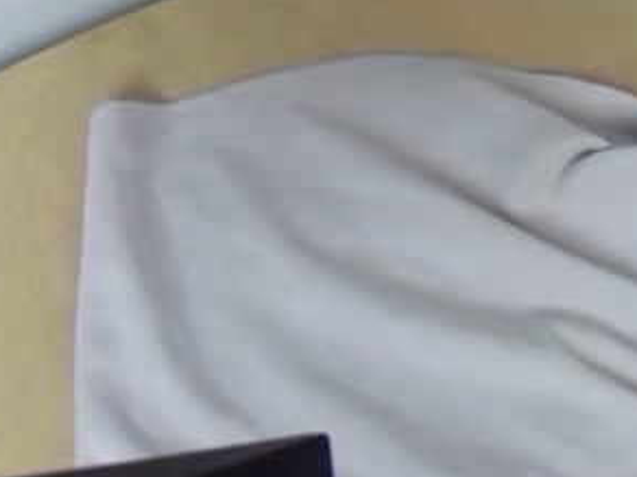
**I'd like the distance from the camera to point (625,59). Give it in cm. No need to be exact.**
36

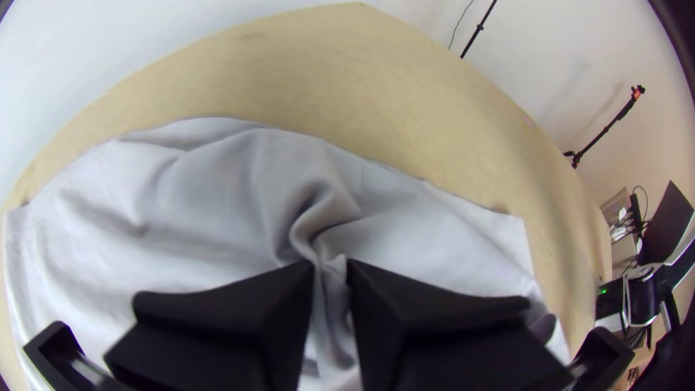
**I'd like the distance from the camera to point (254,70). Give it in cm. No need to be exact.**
21

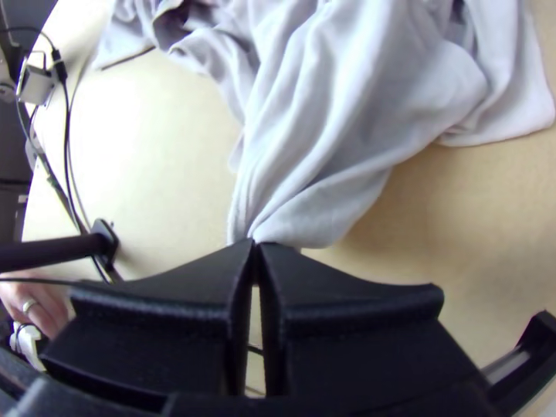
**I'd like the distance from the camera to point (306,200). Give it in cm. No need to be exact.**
11

